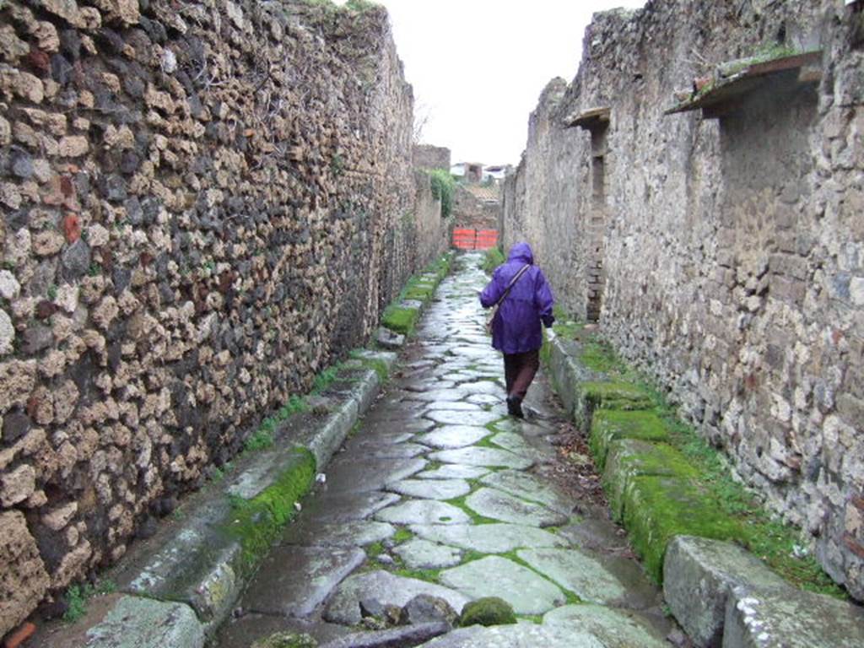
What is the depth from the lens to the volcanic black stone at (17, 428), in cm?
238.5
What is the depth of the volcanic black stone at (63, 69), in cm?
259.2
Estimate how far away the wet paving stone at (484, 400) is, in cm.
733.8
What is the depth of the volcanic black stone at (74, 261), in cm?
272.5
